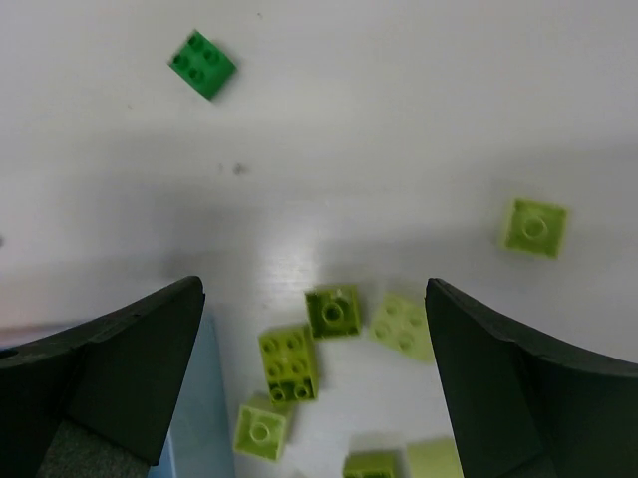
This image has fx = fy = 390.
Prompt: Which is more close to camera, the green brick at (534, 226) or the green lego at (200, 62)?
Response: green brick

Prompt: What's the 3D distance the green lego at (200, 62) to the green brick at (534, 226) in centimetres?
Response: 24.3

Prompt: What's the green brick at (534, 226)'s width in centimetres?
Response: 3.2

